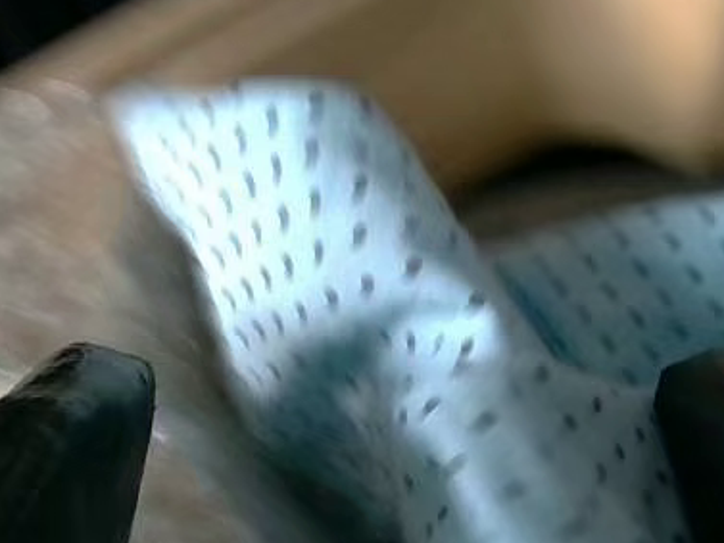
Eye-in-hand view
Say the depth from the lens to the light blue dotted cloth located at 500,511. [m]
approx. 0.068 meters
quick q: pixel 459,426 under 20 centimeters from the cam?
yes
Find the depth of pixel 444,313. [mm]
approx. 89 millimeters
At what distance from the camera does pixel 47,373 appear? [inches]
approx. 3.2 inches
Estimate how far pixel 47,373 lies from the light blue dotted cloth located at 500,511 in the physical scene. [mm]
approx. 49 millimeters
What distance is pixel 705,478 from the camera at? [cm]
approx. 8.7 centimeters
